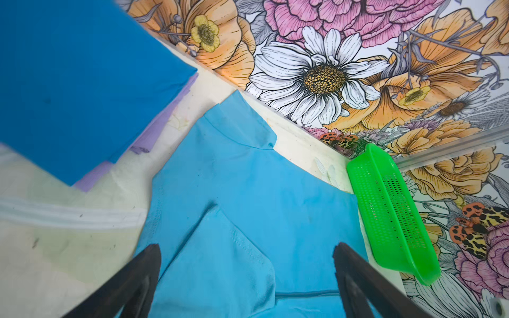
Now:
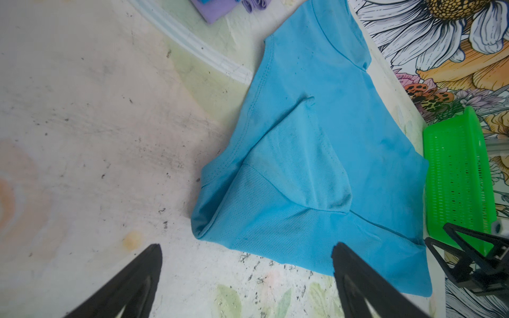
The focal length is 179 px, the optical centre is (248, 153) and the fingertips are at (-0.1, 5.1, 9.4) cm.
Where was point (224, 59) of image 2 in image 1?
[110, 213]
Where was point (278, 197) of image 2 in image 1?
out of view
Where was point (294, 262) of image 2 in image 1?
out of view
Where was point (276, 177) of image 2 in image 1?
[183, 313]
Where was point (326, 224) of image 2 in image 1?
out of view
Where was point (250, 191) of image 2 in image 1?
out of view
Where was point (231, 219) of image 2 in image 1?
out of view
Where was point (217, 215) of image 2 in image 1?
out of view
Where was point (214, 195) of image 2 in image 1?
out of view
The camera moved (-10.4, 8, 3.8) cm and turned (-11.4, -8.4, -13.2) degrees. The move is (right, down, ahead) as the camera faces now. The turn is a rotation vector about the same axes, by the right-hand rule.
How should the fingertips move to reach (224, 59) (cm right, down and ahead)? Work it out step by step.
Same point in image 1: (110, 213)
Lens distortion: small, but non-square pixels can throw off triangulation
Depth ~ 18.8 cm
Right of the camera ~ -2.5 cm
Down from the camera ~ -9.2 cm
Offset = (right, down, depth) - fingertips = (-2.5, -9.2, 18.8) - (-0.1, 5.1, 9.4) = (-2.4, -14.3, 9.4) cm
Between the fingers? no
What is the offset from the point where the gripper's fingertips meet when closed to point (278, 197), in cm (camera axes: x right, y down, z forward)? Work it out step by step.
Same point in image 1: out of view, so can't triangulate
Depth ~ 19.3 cm
Right of the camera ~ 3.2 cm
Down from the camera ~ 4.5 cm
Offset = (right, down, depth) - fingertips = (3.2, 4.5, 19.3) - (-0.1, 5.1, 9.4) = (3.3, -0.6, 9.9) cm
Between the fingers? no
